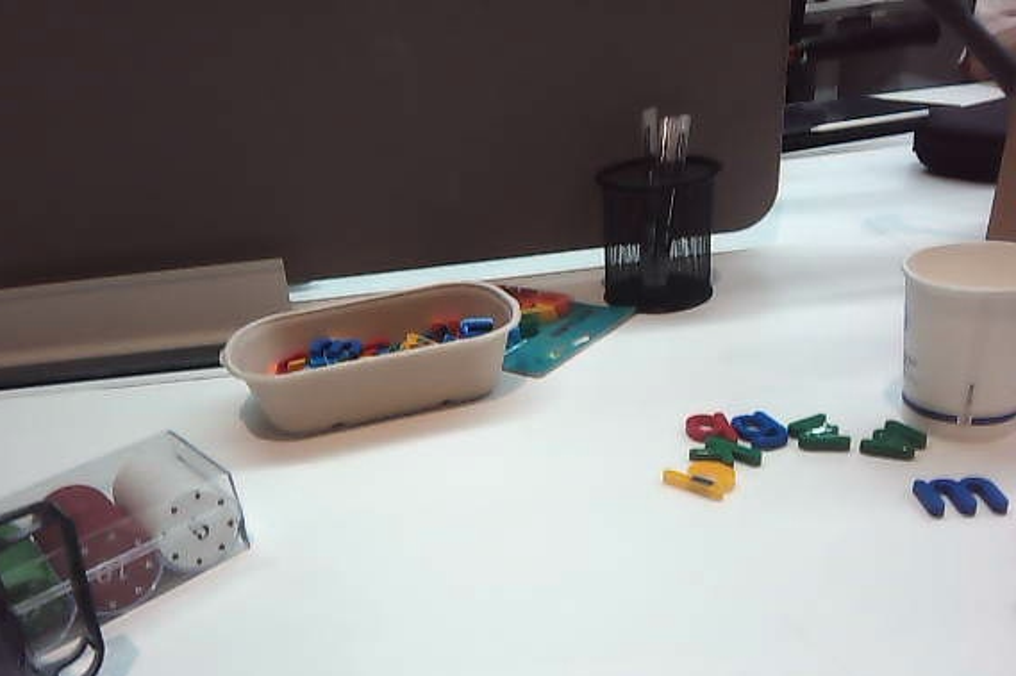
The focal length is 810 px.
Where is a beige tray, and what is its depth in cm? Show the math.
Pixel: (404, 382)
Edge pixels: (245, 382), (507, 334)
Size in pixels = sqrt((507 - 245)^2 + (382 - 334)^2) = 266 px
Physical size ≈ 15.9 cm
Depth = focal length * physical size / size in pixels = 810 * 15.9 / 266 = 48.4 cm
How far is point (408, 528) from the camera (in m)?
0.406
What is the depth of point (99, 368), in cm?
65.8
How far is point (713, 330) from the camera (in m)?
0.577
